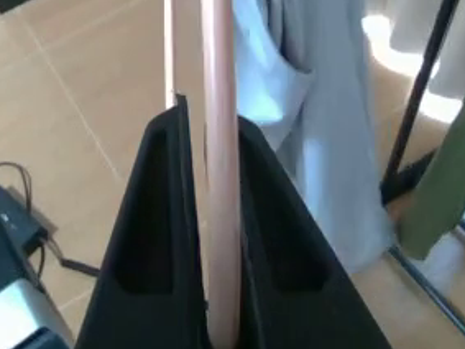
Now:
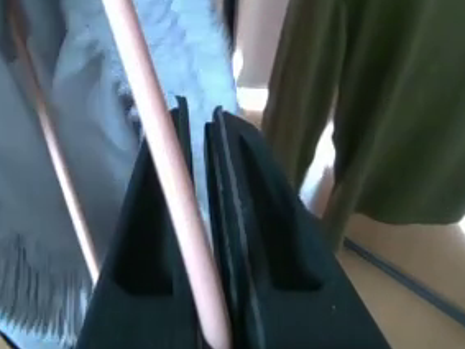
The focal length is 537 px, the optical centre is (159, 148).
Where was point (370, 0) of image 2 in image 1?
out of view
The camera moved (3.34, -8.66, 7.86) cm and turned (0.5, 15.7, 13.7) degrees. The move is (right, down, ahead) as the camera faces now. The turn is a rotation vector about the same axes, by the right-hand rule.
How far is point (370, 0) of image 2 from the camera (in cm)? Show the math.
Same point in image 1: out of view, so can't triangulate
Depth by eye ≈ 41.5 cm
